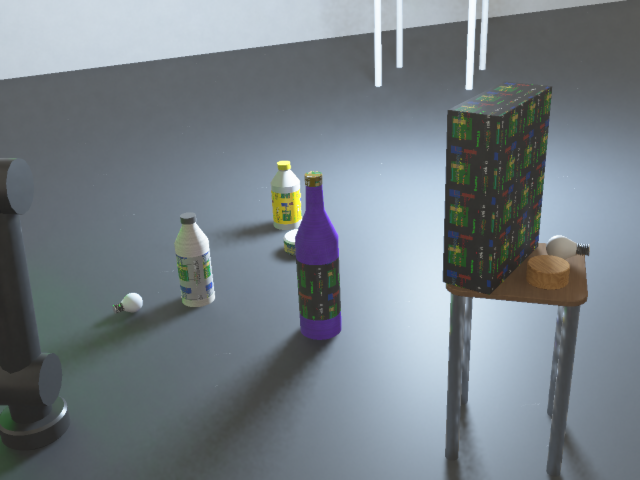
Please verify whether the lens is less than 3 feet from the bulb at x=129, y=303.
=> no
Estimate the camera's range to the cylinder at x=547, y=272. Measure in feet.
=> 2.9
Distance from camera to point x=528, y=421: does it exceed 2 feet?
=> yes
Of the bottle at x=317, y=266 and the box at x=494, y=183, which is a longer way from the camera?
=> bottle
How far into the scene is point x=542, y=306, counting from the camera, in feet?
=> 4.6
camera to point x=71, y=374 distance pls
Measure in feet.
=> 4.1
